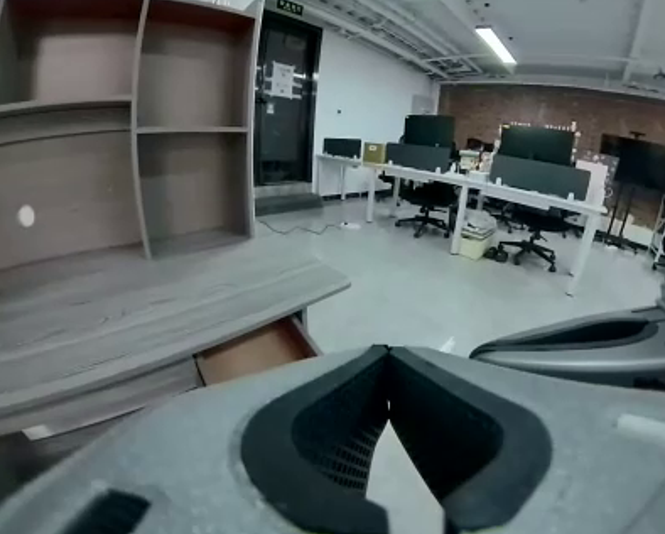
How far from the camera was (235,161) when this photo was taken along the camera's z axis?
0.650 metres

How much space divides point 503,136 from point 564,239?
2.347 meters

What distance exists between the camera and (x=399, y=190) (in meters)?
3.310

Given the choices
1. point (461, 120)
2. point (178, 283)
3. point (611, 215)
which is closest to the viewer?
point (178, 283)

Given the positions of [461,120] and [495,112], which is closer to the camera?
[495,112]

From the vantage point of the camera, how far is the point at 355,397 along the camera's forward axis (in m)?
0.089

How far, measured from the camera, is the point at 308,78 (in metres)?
3.211

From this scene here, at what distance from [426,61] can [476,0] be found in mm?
2094

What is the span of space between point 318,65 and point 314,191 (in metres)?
1.966

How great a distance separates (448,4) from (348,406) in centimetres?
357.0

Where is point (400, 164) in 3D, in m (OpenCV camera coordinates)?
(0.723, -1.114, 2.554)

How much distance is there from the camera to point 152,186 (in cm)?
58.9

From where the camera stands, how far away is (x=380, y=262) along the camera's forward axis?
2.193m

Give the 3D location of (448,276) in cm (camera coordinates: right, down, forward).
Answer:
(94.2, 9.7, 196.6)

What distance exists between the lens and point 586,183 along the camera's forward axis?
1228mm

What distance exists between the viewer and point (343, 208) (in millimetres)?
3792

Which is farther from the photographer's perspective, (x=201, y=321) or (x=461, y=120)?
(x=461, y=120)

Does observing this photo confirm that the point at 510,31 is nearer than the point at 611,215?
Yes

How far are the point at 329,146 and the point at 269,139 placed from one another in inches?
34.40

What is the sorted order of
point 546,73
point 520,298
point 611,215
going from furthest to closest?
point 546,73
point 611,215
point 520,298

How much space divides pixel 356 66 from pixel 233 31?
4.019 metres

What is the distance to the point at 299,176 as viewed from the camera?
12.725 feet

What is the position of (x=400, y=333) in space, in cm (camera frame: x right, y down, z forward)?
(37.2, 38.3, 139.7)
